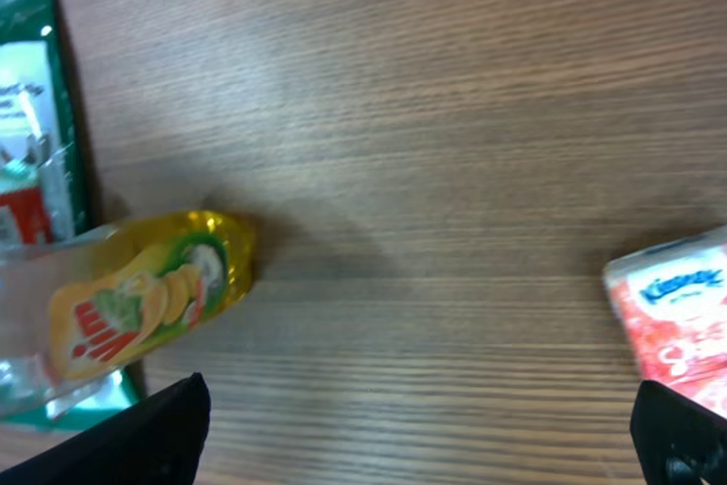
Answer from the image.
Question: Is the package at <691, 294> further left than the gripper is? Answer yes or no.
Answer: No.

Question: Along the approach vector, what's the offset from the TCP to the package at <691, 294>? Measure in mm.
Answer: 77mm in the pointing direction.

